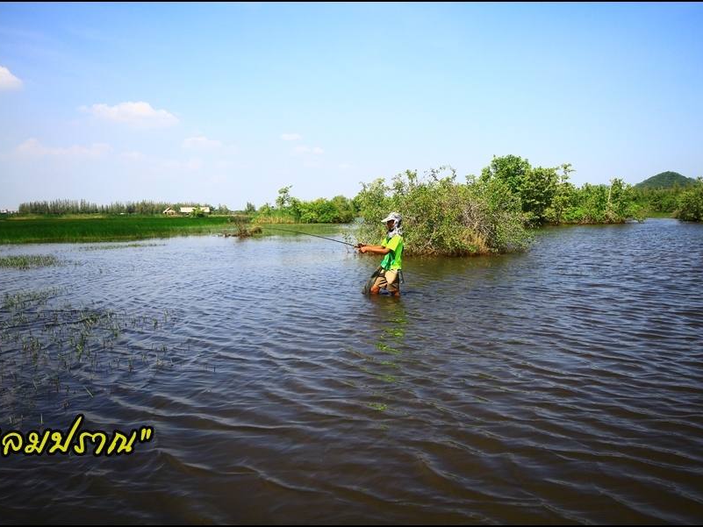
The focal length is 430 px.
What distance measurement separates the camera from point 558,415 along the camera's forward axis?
5.11 metres

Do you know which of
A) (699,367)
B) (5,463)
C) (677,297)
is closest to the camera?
(5,463)

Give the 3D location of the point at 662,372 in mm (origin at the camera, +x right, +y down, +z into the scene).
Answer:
(4626, 1620, 6236)

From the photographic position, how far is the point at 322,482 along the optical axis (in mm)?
4065

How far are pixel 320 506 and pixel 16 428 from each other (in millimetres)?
4114

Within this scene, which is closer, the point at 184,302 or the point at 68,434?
the point at 68,434

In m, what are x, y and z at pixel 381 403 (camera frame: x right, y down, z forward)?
(0.40, 1.85, 5.66)

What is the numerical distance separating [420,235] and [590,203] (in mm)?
50036

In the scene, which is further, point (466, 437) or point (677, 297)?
point (677, 297)

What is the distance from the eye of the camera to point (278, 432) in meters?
5.05

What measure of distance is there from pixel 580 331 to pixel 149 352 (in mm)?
8357

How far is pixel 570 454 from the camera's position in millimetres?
4289

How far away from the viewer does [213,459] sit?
4550mm

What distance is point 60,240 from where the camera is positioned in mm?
39549

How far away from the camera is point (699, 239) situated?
29.5 meters

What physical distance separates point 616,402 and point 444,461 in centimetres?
268

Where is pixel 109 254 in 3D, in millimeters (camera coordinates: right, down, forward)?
(-15104, -551, 27570)

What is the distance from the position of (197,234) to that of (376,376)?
1797 inches

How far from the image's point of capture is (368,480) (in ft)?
13.3

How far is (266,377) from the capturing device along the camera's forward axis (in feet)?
22.1

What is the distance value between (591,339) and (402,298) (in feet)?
17.7

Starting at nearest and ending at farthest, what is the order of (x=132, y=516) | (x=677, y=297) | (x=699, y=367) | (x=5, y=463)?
(x=132, y=516), (x=5, y=463), (x=699, y=367), (x=677, y=297)
